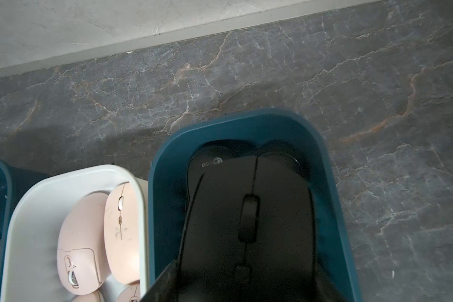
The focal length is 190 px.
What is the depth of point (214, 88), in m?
0.262
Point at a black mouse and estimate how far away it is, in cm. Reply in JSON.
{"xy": [246, 272], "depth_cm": 6.8}
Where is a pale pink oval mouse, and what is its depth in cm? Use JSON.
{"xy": [83, 266], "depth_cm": 20.9}
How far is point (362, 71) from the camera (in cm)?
23.0
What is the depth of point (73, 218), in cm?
22.6
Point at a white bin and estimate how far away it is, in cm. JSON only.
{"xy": [36, 298], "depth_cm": 20.8}
